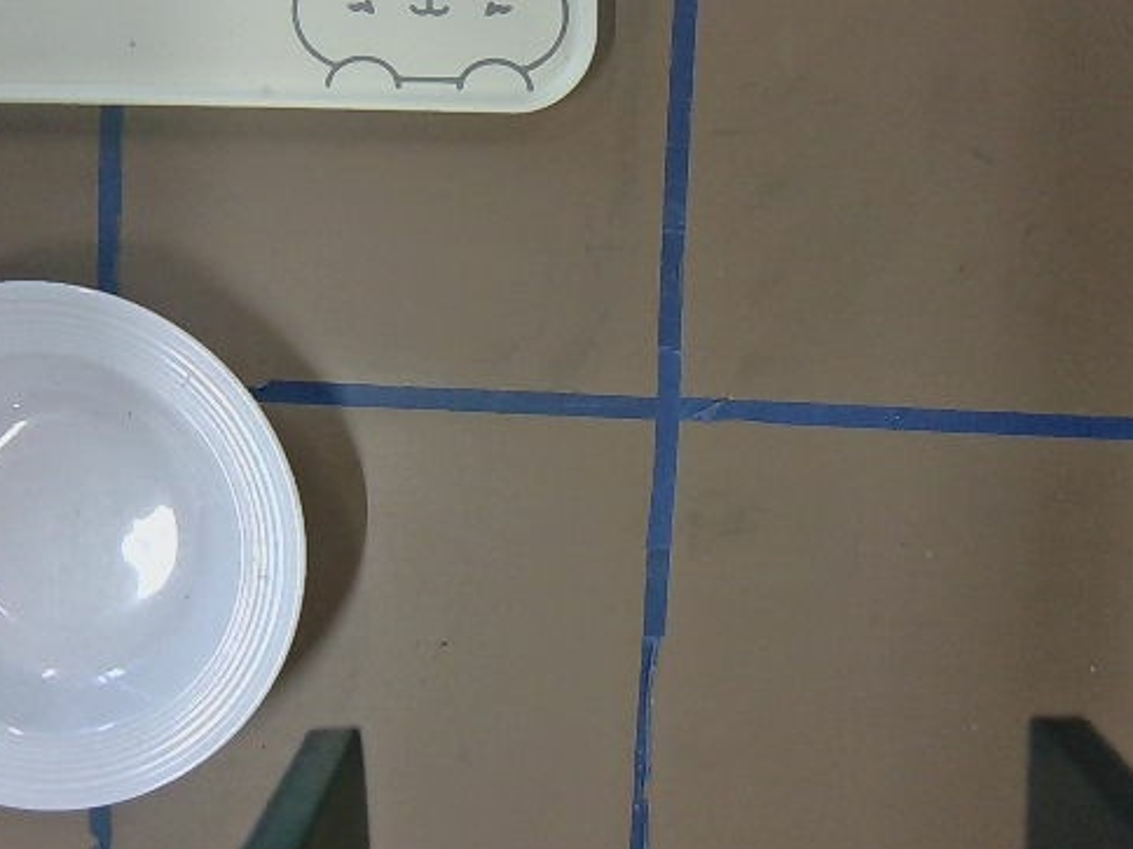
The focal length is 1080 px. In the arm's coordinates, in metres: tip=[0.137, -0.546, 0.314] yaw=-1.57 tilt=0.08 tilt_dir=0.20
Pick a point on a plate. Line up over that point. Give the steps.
Plate: at (80, 513)
Spot straight below the gripper: (651, 476)
Offset right in the image ≈ -0.251 m
Offset up in the image ≈ -0.012 m
Image right, in the arm's axes = (cos(yaw), sin(yaw)) = (cos(-1.57), sin(-1.57)) = (0.001, -1.000)
Image up, in the arm's axes = (-sin(yaw), cos(yaw)) = (1.000, 0.001)
Move = offset right · image right + offset up · image up = -0.251 · (0.001, -1.000) + (-0.012) · (1.000, 0.001) = (-0.012, 0.251) m
Target = tip + move = (0.137, -0.546) + (-0.012, 0.251) = (0.125, -0.295) m
Distance to move = √((-0.012)² + 0.251²) = 0.251 m
Already lined up (within 0.02 m)? 0.251 ≥ 0.02, so no
